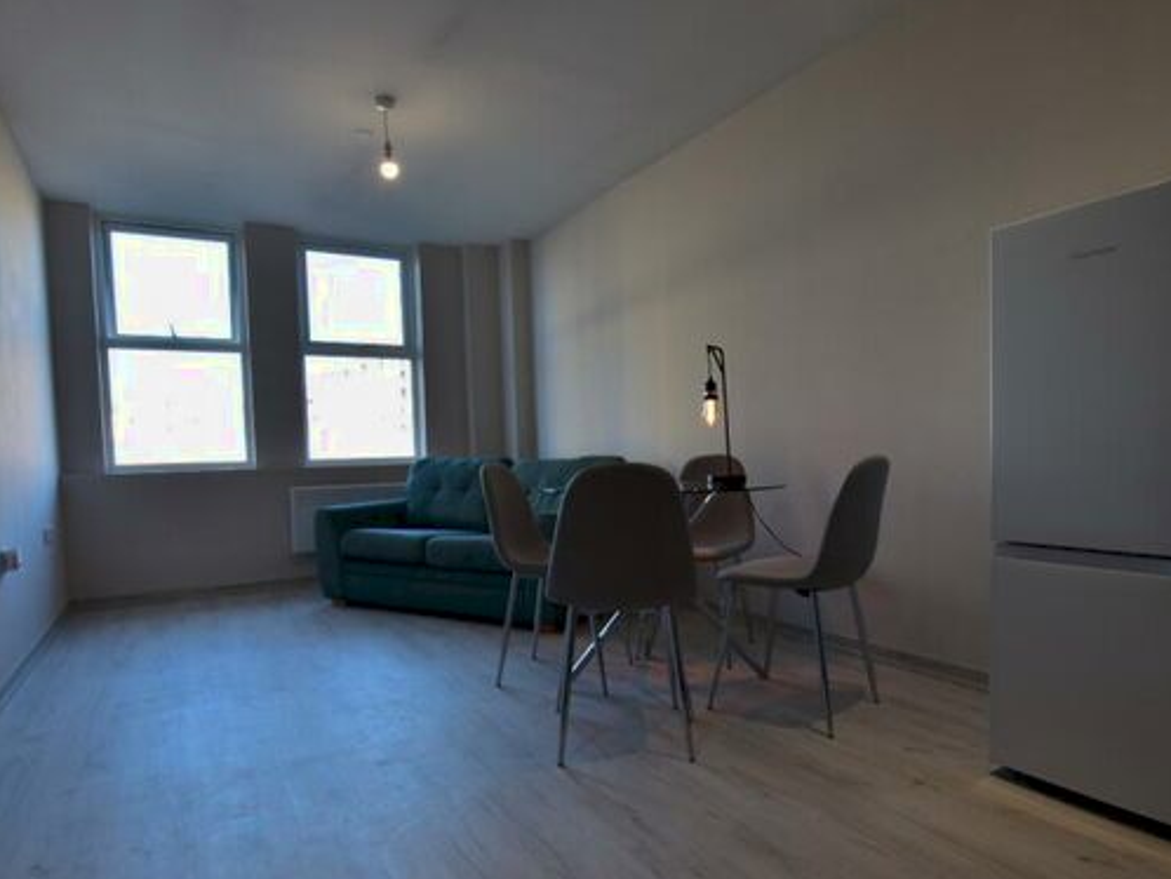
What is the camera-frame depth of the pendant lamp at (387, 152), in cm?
325.6
